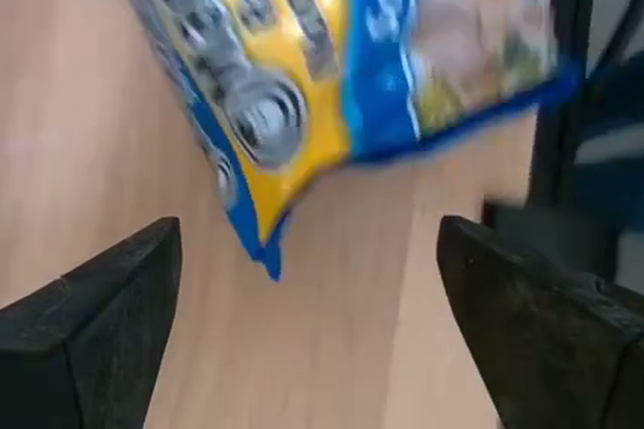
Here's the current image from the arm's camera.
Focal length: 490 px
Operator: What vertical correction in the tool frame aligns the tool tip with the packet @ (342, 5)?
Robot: up 51 millimeters
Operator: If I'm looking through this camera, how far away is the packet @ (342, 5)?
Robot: 115 millimeters
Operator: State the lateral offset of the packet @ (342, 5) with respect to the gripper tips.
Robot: right 7 millimeters
